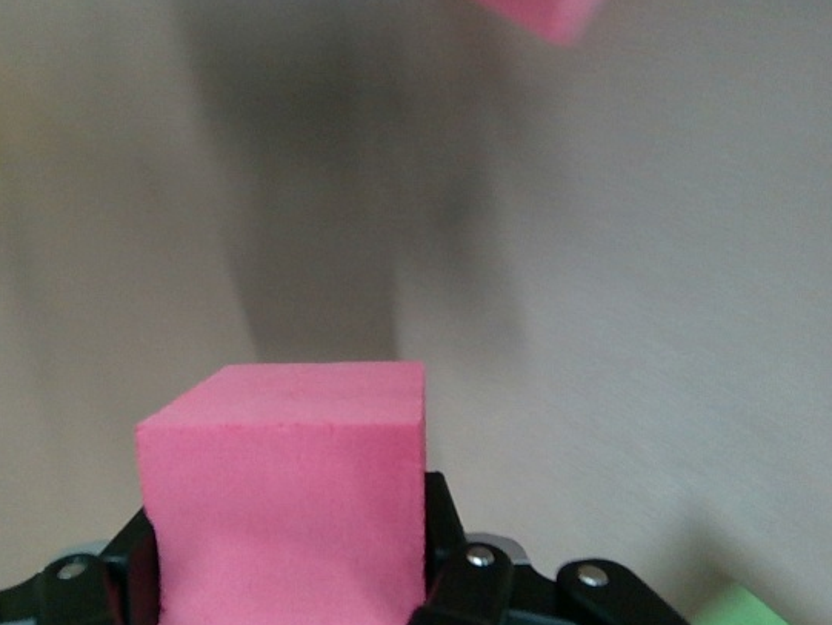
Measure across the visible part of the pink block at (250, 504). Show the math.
True size: about 5.7 cm
Edge pixels: (145, 504), (423, 504)
Size in the image = 423 - 145 = 278 px
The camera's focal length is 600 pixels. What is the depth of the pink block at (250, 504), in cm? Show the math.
Distance = focal length * true size / size in the image = 600 * 5.7 / 278 = 12.3 cm
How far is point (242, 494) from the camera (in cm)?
11.9
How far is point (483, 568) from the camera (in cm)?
10.9
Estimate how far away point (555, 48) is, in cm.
22.0
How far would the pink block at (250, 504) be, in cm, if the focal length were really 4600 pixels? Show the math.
Distance = focal length * true size / size in the image = 4600 * 5.7 / 278 = 94.3 cm
